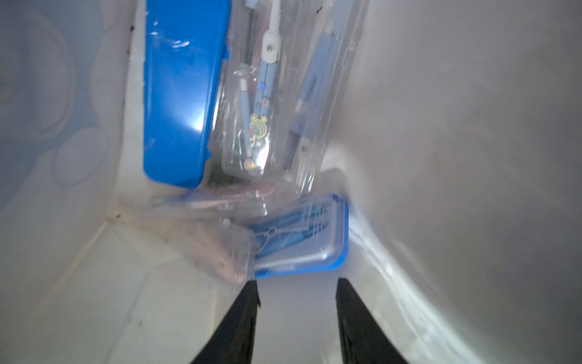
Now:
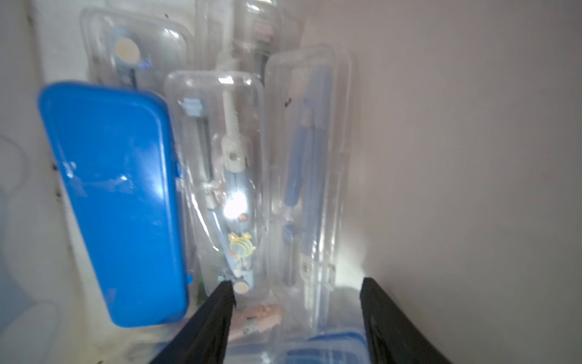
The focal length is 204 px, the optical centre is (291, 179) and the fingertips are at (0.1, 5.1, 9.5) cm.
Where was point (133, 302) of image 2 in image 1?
[165, 157]
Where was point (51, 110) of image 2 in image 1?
out of view
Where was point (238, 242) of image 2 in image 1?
[257, 123]
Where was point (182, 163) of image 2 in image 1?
[230, 46]
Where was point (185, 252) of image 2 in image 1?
[213, 123]
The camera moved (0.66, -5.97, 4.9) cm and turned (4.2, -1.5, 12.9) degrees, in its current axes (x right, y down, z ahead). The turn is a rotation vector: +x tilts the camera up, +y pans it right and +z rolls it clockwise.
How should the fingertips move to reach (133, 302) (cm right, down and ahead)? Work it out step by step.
In image 1: (165, 157)
Lens distortion: small, but non-square pixels can throw off triangulation
Estimated depth ≈ 13.1 cm
Right of the camera ≈ -10.2 cm
Down from the camera ≈ 7.3 cm
From the fingertips = (right, down, depth) - fingertips = (-10.2, 7.3, 13.1) - (0.1, 5.1, 9.5) = (-10.3, 2.2, 3.6) cm
Would the fingertips close on that exact spot? no
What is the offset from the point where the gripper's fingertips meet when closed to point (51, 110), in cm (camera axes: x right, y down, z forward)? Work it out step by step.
In image 1: out of view, so can't triangulate
Estimated depth ≈ 9.3 cm
Right of the camera ≈ -11.0 cm
Down from the camera ≈ -2.9 cm
From the fingertips = (right, down, depth) - fingertips = (-11.0, -2.9, 9.3) - (0.1, 5.1, 9.5) = (-11.1, -8.0, -0.2) cm
Would the fingertips close on that exact spot? no
